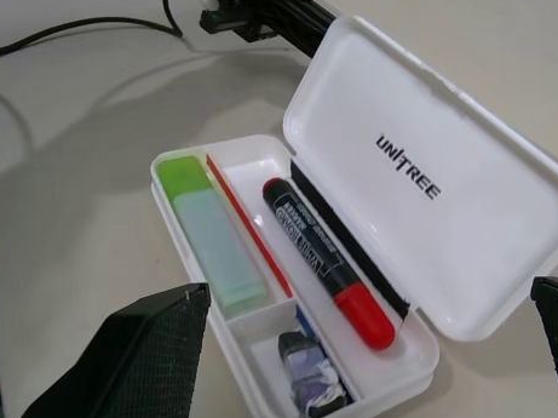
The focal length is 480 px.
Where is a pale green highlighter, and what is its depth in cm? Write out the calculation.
Location: (233, 274)
Edges: (190, 243), (233, 223)
Apparent span = √((233 - 190)² + (243 - 223)²) = 47 px
Physical span ≈ 2.7 cm
Depth = focal length × physical span / apparent span = 480 × 2.7 / 47 = 27.6 cm
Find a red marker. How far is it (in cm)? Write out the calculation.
Location: (354, 298)
Edges: (315, 273), (341, 254)
Apparent span = √((341 - 315)² + (273 - 254)²) = 32 px
Physical span ≈ 1.7 cm
Depth = focal length × physical span / apparent span = 480 × 1.7 / 32 = 25.5 cm
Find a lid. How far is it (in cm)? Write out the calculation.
Location: (458, 207)
Edges: (357, 239), (480, 105)
Apparent span = √((480 - 357)² + (239 - 105)²) = 182 px
Physical span ≈ 9.9 cm
Depth = focal length × physical span / apparent span = 480 × 9.9 / 182 = 26.1 cm
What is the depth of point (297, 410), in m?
0.211
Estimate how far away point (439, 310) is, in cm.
24.6
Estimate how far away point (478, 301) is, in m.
0.233
